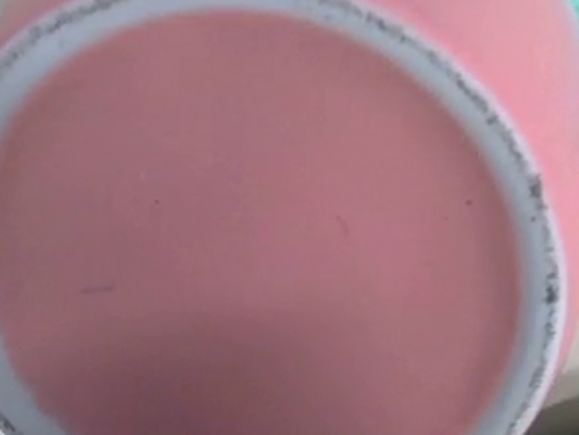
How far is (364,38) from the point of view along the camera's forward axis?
6.7cm

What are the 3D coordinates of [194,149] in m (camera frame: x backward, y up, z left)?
(-0.072, 0.005, 0.008)

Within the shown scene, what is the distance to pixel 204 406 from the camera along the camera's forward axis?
78 mm

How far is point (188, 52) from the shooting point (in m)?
0.070

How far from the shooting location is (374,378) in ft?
0.248

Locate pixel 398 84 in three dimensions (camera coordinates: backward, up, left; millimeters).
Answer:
(-68, 10, -9)

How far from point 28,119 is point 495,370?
0.046 m

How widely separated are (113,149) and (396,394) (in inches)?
1.30

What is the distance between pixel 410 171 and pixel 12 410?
0.044 meters

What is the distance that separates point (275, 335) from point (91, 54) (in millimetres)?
28

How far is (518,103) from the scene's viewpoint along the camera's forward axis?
2.74 inches

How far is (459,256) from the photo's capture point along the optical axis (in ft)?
0.234

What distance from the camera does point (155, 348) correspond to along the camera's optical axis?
77mm

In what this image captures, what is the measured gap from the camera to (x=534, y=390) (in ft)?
0.244

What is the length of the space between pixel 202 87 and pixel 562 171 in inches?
1.22

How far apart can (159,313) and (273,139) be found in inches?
0.74

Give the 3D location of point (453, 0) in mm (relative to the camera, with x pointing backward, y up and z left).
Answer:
(-72, 18, -14)

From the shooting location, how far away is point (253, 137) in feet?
0.233
